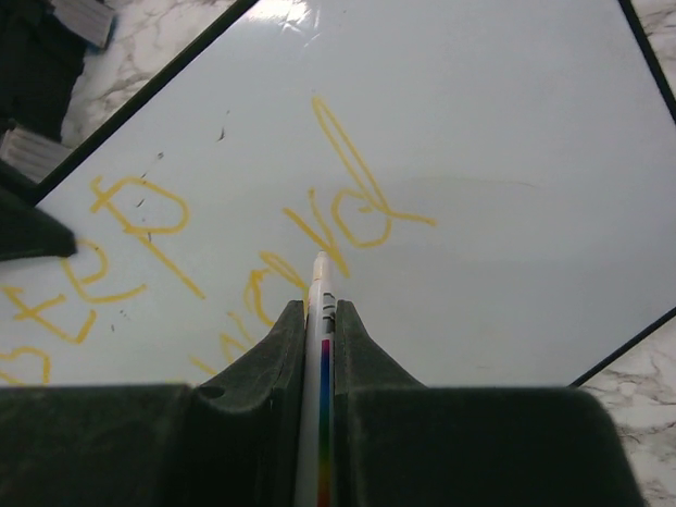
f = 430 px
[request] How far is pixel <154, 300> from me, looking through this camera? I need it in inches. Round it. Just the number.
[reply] 9
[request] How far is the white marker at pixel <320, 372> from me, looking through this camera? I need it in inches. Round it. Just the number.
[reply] 4
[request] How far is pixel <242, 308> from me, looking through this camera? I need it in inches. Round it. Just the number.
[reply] 10
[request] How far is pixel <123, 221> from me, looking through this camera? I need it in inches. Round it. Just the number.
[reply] 9
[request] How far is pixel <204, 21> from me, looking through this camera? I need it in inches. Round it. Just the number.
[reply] 22
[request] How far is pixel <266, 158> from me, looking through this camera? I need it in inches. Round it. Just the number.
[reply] 9
